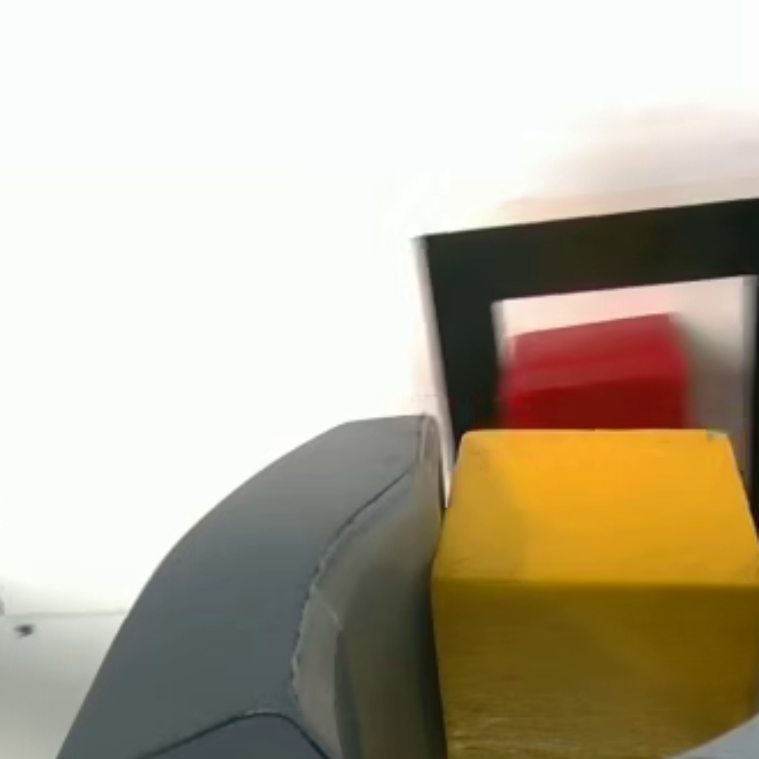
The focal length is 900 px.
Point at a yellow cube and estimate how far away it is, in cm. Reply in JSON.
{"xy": [649, 640], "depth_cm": 10.4}
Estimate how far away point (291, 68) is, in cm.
20.6
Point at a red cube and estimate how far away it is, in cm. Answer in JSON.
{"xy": [614, 374], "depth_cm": 19.4}
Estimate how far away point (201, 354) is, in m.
0.245
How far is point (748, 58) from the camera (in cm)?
19.4
